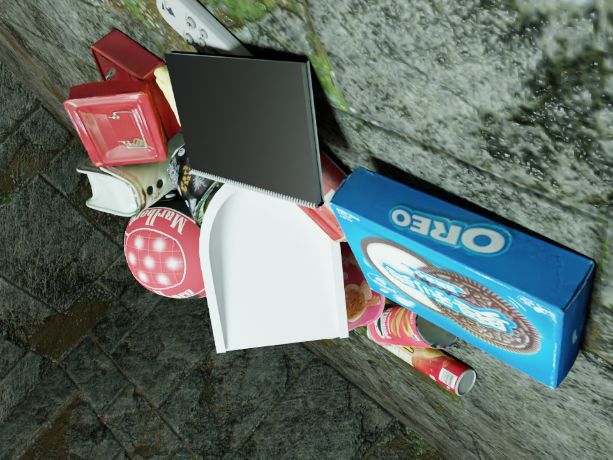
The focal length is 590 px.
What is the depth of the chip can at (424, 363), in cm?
106.3
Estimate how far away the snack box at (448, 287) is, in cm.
59.2
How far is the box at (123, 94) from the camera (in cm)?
91.3
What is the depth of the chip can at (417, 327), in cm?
88.8
